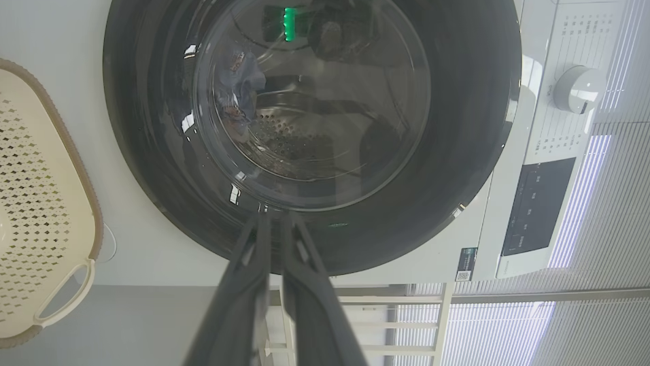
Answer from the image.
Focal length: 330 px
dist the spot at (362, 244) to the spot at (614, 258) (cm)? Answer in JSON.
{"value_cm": 79.6}
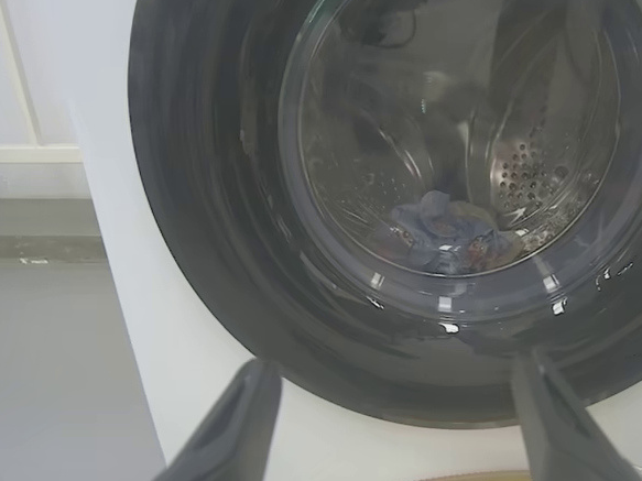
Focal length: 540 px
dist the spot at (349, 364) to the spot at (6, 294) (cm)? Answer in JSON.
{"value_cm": 106.5}
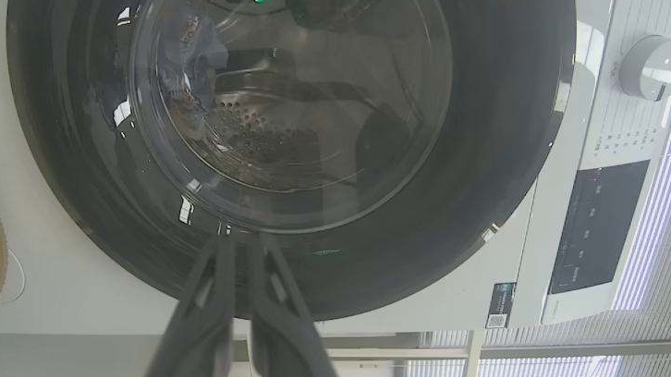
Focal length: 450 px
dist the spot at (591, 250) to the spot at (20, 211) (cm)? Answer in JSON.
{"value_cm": 65.4}
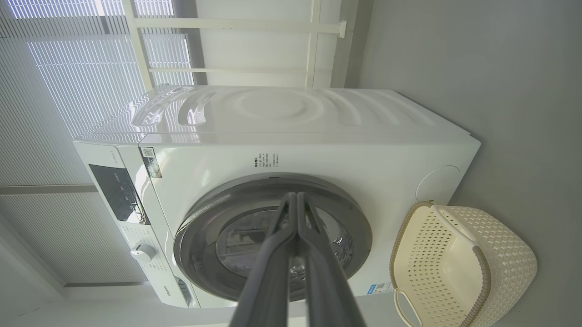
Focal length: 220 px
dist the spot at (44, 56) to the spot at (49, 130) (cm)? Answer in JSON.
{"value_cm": 47.9}
